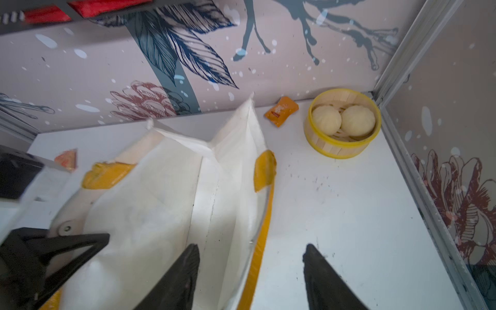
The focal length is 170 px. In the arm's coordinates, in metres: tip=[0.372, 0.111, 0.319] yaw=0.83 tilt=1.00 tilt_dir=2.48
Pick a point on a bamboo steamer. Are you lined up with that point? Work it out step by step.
Bamboo steamer: pixel (343, 150)
Spot straight below the gripper: (265, 261)
Error right in the image ≈ 0.193 m
Error up in the image ≈ 0.213 m
Image right, in the arm's axes = (cos(yaw), sin(yaw)) = (cos(0.83), sin(0.83)) = (0.675, 0.738)
Image up, in the arm's axes = (-sin(yaw), cos(yaw)) = (-0.738, 0.675)
Move = error right × image right + error up × image up = 0.193 × (0.675, 0.738) + 0.213 × (-0.738, 0.675) = (-0.027, 0.286) m
Goal = tip + move = (0.372, 0.111) + (-0.027, 0.286) = (0.345, 0.397) m
Length of the move = √((-0.027)² + 0.286²) = 0.287 m
Lined up (within 0.02 m)? 0.287 ≥ 0.02, so no
